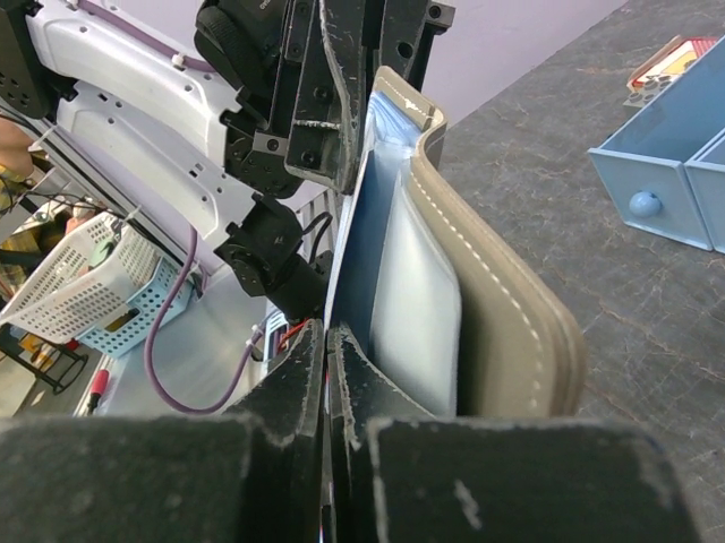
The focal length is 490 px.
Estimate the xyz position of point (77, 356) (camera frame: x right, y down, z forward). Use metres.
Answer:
(-2.289, 0.687, 3.772)

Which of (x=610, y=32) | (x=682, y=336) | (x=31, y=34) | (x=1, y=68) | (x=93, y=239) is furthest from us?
(x=93, y=239)

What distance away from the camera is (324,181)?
0.697 feet

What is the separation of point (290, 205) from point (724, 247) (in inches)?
25.33

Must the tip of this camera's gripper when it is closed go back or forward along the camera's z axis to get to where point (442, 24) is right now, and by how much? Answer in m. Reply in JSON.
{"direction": "forward", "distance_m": 0.094}

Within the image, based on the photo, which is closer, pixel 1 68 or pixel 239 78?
pixel 239 78

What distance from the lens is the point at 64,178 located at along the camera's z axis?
762 millimetres

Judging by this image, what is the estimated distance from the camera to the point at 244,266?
0.50 m

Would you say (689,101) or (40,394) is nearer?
(689,101)

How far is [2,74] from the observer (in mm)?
399

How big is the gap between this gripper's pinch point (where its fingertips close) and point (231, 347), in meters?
0.54

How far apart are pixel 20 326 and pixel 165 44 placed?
2.249 ft

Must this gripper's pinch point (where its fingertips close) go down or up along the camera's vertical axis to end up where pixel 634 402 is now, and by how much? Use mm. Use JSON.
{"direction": "down", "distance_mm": 61}

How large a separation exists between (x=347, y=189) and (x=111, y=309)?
0.77 meters

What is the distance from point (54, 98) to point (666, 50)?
0.58 meters

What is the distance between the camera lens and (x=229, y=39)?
0.29m

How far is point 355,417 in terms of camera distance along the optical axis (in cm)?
7.7

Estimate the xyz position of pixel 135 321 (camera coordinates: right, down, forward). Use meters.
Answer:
(-0.401, 0.089, 0.837)

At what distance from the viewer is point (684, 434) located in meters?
0.27

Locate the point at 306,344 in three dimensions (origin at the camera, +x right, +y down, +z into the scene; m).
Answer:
(-0.014, 0.018, 0.117)

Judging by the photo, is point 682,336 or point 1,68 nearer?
point 682,336

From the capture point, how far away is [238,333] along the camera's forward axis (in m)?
0.67

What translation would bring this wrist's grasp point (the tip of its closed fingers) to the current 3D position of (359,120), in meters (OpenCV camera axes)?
(0.010, -0.074, 0.034)

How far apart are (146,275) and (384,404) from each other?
0.83 meters

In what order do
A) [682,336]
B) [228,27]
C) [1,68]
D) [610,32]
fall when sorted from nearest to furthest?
[228,27]
[682,336]
[1,68]
[610,32]

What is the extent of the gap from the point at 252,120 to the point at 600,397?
0.984ft

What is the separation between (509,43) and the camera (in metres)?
0.74
